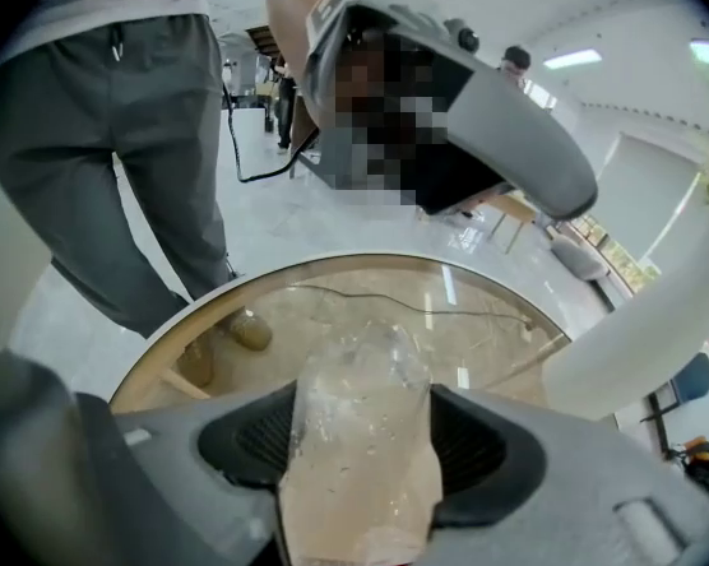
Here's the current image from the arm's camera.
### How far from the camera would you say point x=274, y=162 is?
The camera is 1.76m from point x=274, y=162.

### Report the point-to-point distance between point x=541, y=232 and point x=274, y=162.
I get 4.13m.

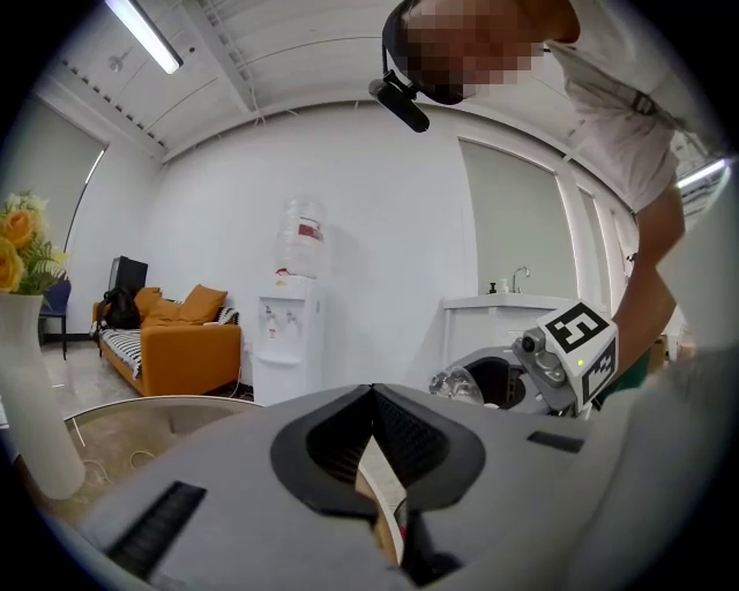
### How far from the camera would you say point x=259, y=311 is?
The camera is 0.77m from point x=259, y=311.

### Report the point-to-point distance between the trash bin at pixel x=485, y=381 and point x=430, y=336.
I get 0.92m.

